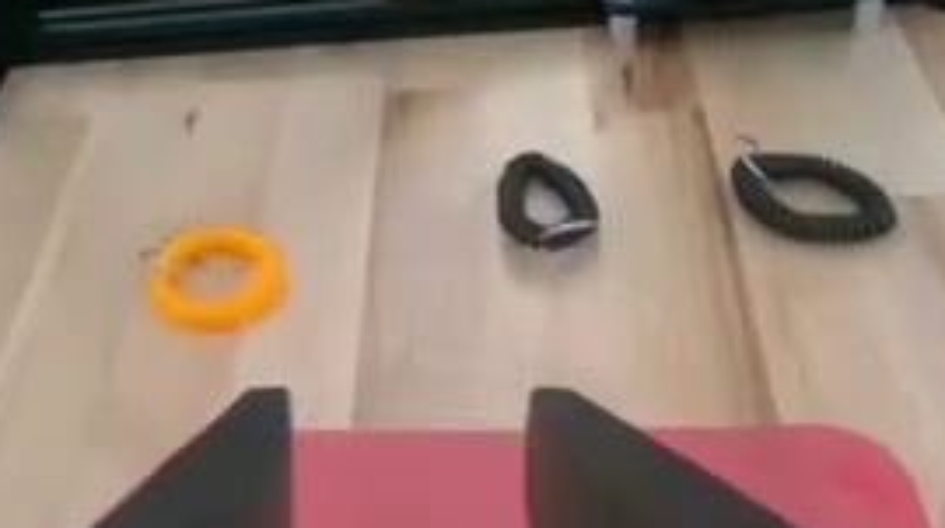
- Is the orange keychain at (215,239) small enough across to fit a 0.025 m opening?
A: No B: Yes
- A
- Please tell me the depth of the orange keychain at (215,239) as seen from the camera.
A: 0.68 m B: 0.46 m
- B
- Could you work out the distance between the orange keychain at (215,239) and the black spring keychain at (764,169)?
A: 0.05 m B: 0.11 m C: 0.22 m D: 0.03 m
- C
